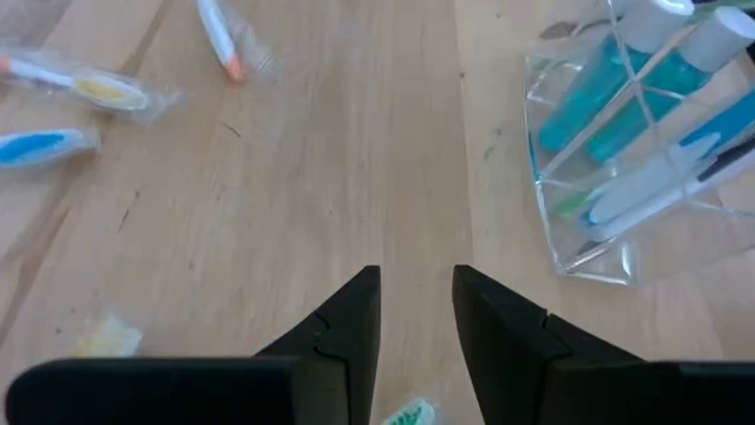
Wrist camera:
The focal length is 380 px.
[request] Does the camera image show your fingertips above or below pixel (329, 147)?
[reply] Below
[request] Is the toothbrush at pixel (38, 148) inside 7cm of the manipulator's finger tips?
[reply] No
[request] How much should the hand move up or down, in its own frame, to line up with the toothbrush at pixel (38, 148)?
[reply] Up: 2.7cm
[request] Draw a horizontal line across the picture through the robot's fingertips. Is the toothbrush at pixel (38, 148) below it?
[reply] No
